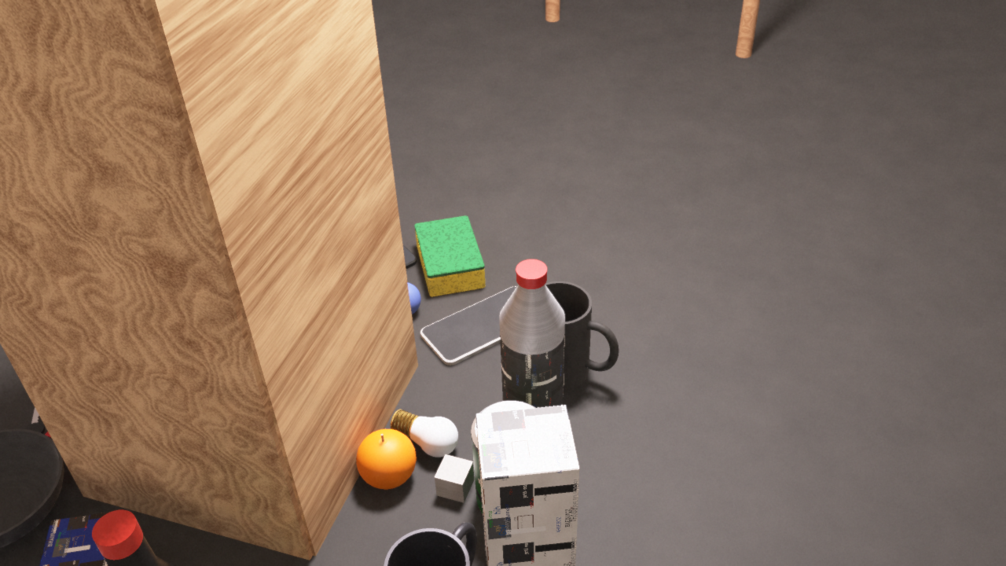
- Estimate how far the bulb at [427, 432] lies from the bottle at [532, 340] in the physical scene.
- 15.6 cm.
- what is distance between point [584, 110] and point [253, 522]
- 90.9 cm.
- Depth order question: does the bulb at [427, 432] come after the box at [528, 486] going away from the camera? Reply YES or NO.
- YES.
- The cube at [454, 478] or point [584, 110], farther from camera?
- Point [584, 110].
